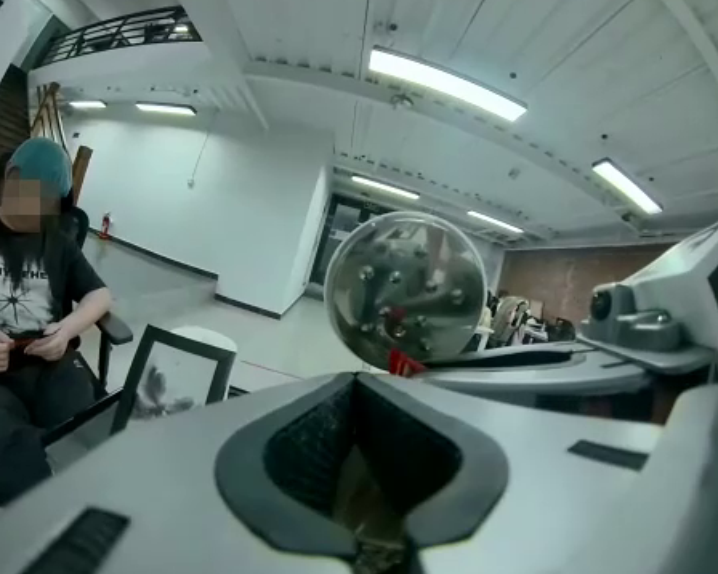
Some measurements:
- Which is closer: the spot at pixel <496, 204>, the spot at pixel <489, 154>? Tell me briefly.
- Looks like the spot at pixel <489, 154>.
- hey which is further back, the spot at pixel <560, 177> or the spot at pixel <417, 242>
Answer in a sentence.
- I'd go with the spot at pixel <560, 177>.
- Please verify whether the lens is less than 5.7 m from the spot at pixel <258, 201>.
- yes
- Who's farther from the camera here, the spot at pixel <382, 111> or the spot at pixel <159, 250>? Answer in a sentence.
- I'd go with the spot at pixel <159, 250>.
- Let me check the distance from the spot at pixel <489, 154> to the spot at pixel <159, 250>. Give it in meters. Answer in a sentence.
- My estimate is 4.97 m.
